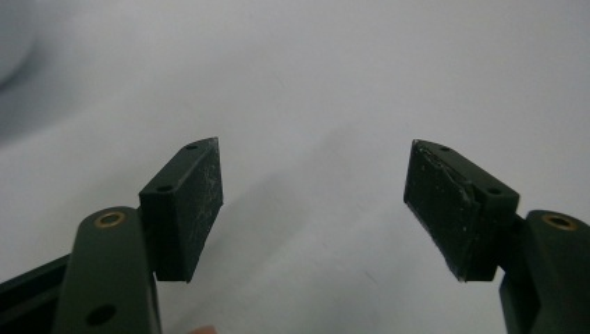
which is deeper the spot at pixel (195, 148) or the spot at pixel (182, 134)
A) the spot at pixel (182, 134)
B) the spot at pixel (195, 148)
A)
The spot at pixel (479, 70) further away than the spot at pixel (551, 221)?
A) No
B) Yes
B)
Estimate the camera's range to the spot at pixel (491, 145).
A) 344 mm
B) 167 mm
B)
